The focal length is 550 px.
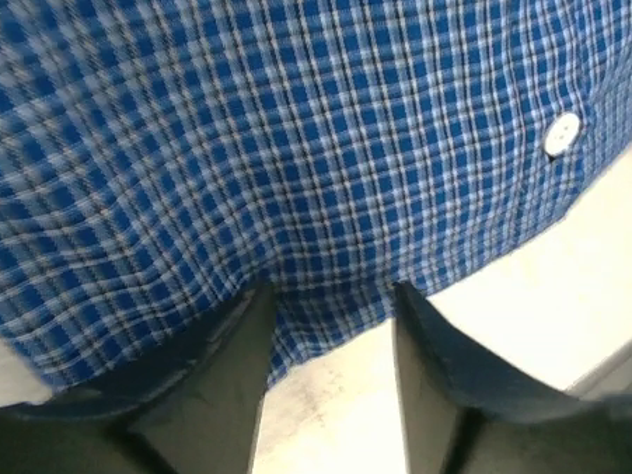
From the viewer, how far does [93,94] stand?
0.113 meters

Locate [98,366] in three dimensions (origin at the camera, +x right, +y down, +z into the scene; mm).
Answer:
(-51, 30, 133)

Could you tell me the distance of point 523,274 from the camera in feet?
0.737

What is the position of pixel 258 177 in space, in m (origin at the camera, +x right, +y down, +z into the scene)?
(-0.014, -0.015, 0.135)

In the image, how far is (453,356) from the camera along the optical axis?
0.294ft

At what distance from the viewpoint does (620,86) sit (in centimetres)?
18.3

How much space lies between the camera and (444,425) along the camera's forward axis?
0.216 ft

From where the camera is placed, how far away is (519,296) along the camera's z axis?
228 mm

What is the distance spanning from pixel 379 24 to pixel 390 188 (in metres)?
0.042

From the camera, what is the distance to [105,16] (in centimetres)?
10.7

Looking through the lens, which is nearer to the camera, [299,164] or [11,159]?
[11,159]

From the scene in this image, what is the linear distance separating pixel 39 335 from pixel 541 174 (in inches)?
5.90

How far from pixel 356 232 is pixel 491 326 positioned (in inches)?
4.15

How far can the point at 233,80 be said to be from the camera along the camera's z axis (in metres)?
0.122

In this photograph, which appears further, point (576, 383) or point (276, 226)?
point (576, 383)

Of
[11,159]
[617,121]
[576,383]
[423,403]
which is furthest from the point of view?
[576,383]

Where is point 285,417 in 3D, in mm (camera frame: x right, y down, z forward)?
(-10, 59, 183)

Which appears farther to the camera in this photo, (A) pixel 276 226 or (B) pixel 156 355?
(A) pixel 276 226

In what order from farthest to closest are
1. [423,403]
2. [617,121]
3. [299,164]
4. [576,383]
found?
[576,383] → [617,121] → [299,164] → [423,403]

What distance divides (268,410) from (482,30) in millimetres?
130

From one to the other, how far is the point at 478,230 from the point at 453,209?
0.016 m

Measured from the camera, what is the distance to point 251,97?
12.5cm

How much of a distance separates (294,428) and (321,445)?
1.6cm
